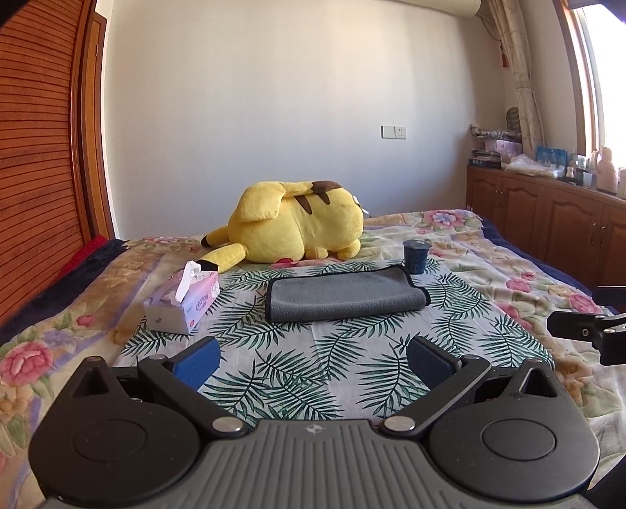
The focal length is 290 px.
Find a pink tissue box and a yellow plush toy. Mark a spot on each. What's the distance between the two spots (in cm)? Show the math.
Pink tissue box: pixel (166, 317), depth ≈ 44.3 cm
Yellow plush toy: pixel (296, 221), depth ≈ 79.9 cm
Gap across the image ≈ 29.3 cm
Depth gap = 79.9 - 44.3 = 35.6 cm
Total distance = √(gap across the image² + depth gap²) = √(29.3² + 35.6²) = 46.1 cm
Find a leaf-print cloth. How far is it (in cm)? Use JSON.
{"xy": [346, 368], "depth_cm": 37.8}
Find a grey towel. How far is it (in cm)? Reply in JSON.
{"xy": [385, 290], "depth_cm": 55.8}
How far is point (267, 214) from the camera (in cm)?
74.5
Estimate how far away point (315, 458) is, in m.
0.05
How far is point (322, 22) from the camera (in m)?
1.36
